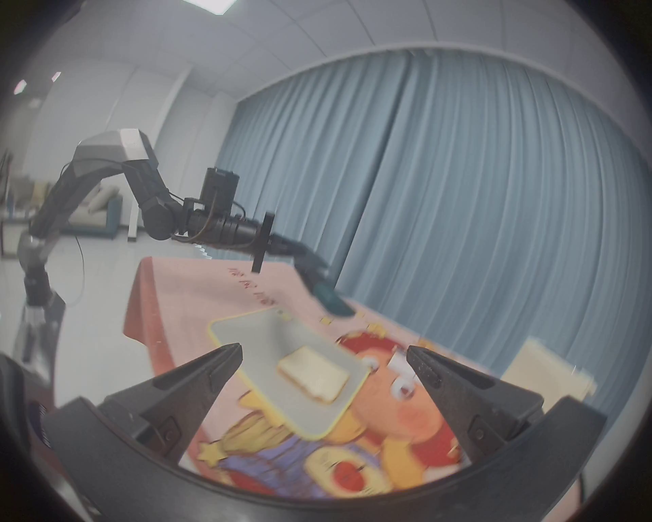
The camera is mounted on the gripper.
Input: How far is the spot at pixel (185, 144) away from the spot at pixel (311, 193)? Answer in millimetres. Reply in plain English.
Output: The actual distance between the spot at pixel (185, 144) and the spot at pixel (311, 193) is close to 2660mm.
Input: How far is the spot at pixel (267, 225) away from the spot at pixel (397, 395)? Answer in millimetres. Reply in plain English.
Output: The actual distance between the spot at pixel (267, 225) and the spot at pixel (397, 395) is close to 357mm.
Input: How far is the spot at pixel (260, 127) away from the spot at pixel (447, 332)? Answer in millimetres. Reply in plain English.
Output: The actual distance between the spot at pixel (260, 127) and the spot at pixel (447, 332) is close to 2857mm.
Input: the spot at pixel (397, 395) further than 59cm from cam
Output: no
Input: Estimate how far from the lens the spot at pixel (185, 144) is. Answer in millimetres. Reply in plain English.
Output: The spot at pixel (185, 144) is at a depth of 2084mm.
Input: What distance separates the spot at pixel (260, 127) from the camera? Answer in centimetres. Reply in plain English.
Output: The distance between the lens and the spot at pixel (260, 127) is 188.4cm.
